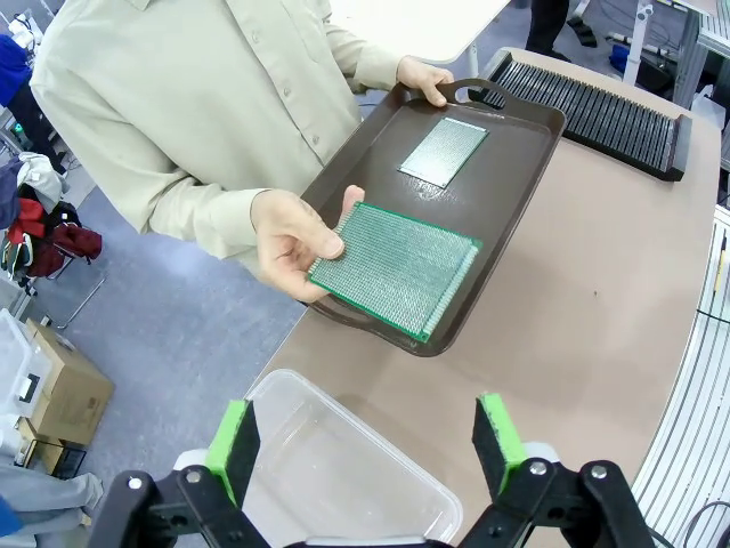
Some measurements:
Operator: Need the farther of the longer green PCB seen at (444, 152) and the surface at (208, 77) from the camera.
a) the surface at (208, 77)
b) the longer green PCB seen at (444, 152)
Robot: b
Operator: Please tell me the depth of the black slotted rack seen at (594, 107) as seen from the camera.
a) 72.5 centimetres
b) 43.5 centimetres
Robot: a
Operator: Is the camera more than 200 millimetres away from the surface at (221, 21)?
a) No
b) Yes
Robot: b
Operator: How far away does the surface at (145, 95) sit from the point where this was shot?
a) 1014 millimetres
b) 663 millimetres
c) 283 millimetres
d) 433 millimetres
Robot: d
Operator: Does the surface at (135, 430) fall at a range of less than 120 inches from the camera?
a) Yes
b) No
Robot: a
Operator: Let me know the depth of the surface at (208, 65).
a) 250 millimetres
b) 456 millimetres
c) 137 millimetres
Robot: b
